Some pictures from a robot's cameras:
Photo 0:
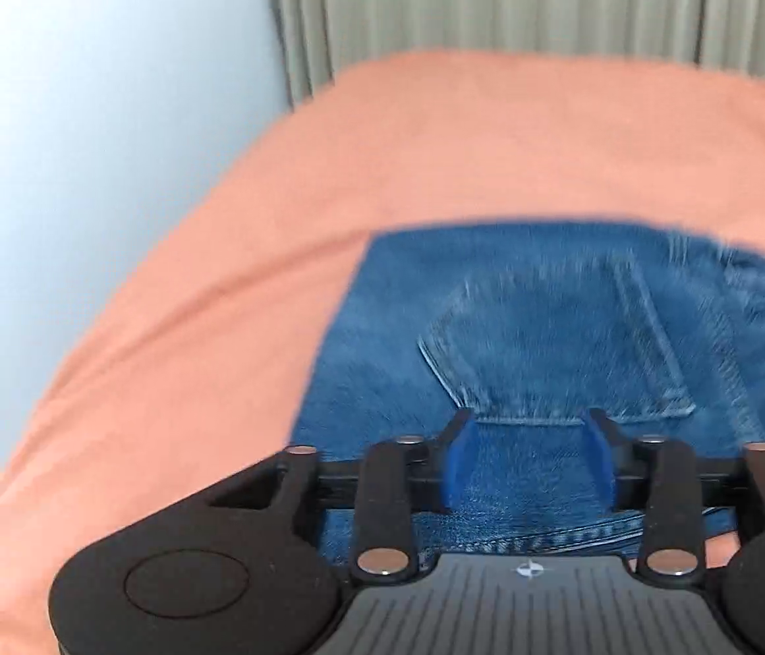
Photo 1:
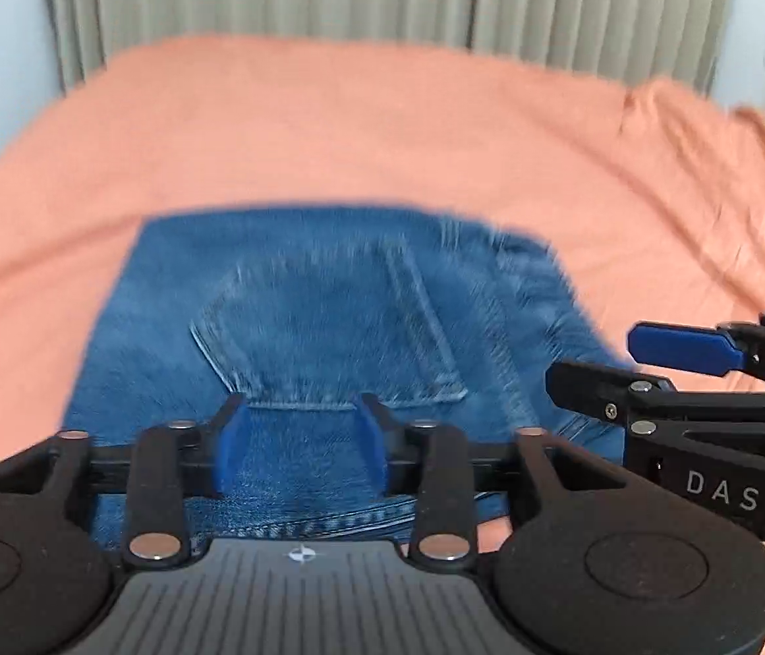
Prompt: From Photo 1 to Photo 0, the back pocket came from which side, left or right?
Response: left

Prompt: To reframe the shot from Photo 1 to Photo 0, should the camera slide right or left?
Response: left

